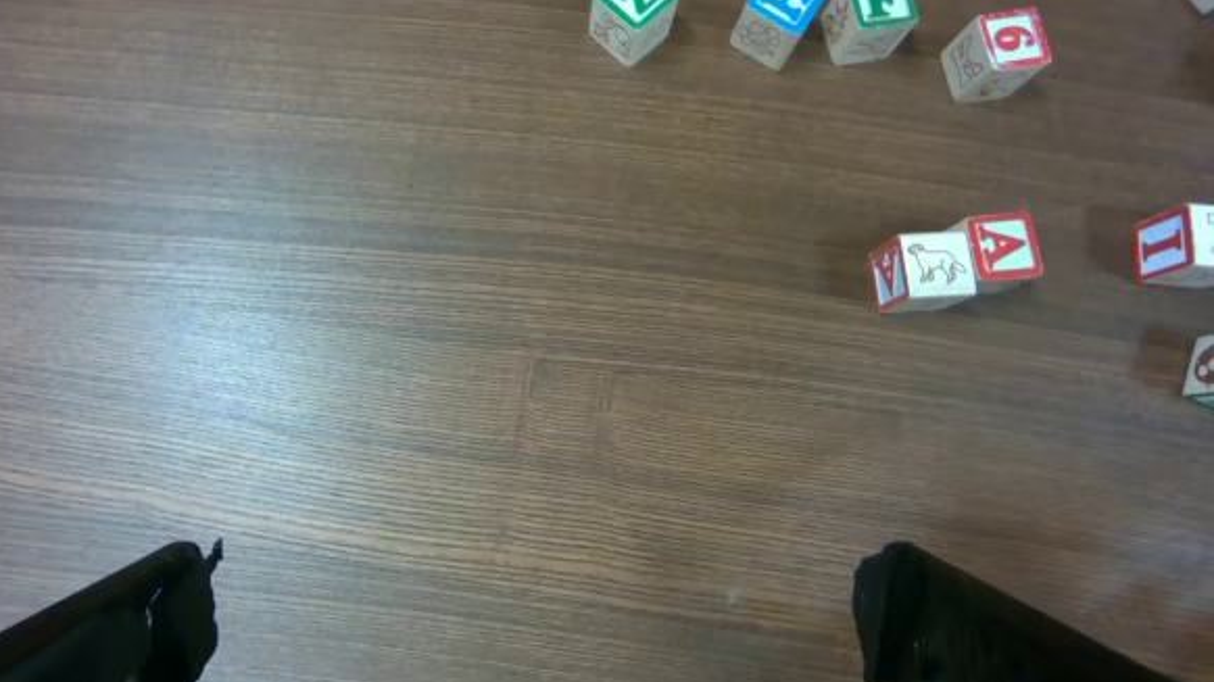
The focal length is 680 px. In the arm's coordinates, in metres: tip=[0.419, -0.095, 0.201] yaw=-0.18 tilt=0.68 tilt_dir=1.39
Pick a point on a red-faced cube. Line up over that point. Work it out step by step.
Red-faced cube: pixel (1175, 236)
Spot straight below the gripper: (543, 520)
Gap right in the picture ≈ 0.285 m
Gap up in the picture ≈ 0.127 m
Picture right, in the arm's axes = (cos(yaw), sin(yaw)) = (cos(-0.18), sin(-0.18)) = (0.984, -0.179)
Picture up, in the arm's axes = (-sin(yaw), cos(yaw)) = (0.179, 0.984)
Move = gap right × picture right + gap up × picture up = 0.285 × (0.984, -0.179) + 0.127 × (0.179, 0.984) = (0.303, 0.074) m
New position = tip + move = (0.419, -0.095) + (0.303, 0.074) = (0.722, -0.021) m
Distance to move = √(0.303² + 0.074²) = 0.312 m
Lined up to begin with (within 0.02 m)? 0.312 ≥ 0.02, so no
